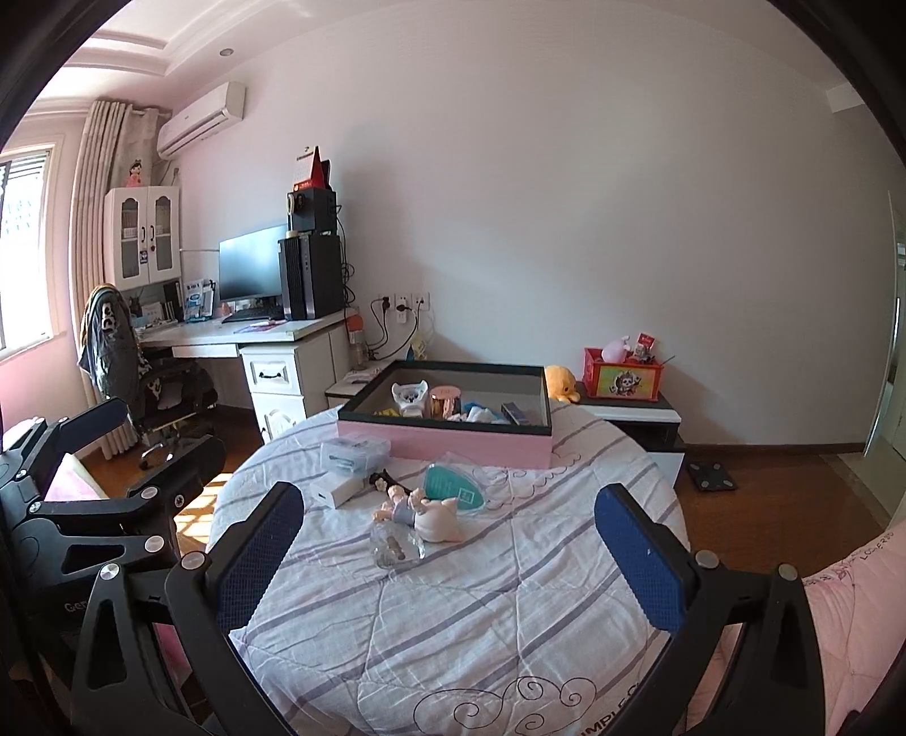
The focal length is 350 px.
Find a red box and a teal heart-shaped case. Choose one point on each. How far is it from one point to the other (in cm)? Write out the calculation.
Red box: at (623, 383), depth ≈ 131.5 cm
Teal heart-shaped case: at (453, 484), depth ≈ 34.2 cm
Difference across the image ≈ 73.5 cm
Depth difference = 131.5 − 34.2 = 97.3 cm
Distance = √(difference across the image² + depth difference²) = √(73.5² + 97.3²) = 121.9 cm
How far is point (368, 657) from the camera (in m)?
0.19
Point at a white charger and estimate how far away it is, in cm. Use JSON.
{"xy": [337, 490], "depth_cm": 35.2}
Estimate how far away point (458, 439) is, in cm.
42.1
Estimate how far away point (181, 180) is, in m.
1.61
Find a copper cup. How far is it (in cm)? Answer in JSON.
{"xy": [443, 401], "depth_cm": 49.4}
